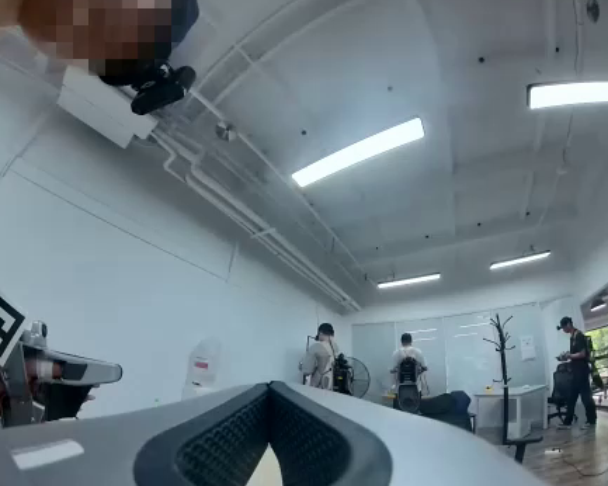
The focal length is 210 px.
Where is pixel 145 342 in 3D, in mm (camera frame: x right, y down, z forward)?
(-1468, 884, 1493)

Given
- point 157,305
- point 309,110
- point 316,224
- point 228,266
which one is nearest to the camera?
point 157,305

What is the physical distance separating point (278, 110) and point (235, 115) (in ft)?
1.682

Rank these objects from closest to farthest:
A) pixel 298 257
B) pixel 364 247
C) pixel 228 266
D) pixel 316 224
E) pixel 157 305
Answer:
pixel 157 305 < pixel 228 266 < pixel 298 257 < pixel 316 224 < pixel 364 247

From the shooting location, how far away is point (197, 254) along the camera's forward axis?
7.545 feet

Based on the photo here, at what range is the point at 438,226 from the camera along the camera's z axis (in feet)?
12.827

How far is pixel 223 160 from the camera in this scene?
7.506 ft

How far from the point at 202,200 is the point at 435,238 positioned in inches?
169.72

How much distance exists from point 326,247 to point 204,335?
9.032 feet

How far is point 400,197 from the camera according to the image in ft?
11.220

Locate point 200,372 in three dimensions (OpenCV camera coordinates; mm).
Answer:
(-995, 1247, 1650)

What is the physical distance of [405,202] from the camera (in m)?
3.513

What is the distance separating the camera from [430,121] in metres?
2.326

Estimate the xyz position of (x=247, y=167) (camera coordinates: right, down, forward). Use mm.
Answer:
(-743, -1046, 2821)

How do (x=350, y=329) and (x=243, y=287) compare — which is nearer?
(x=243, y=287)

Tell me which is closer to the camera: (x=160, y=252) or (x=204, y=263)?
(x=160, y=252)

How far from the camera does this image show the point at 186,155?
1857 mm

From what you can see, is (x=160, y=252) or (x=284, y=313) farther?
(x=284, y=313)

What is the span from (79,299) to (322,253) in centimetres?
414.7

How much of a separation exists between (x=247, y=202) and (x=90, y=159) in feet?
6.658

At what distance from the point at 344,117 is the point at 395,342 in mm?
4486

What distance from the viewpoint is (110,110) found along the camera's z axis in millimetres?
1255

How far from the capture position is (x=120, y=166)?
175.5 cm
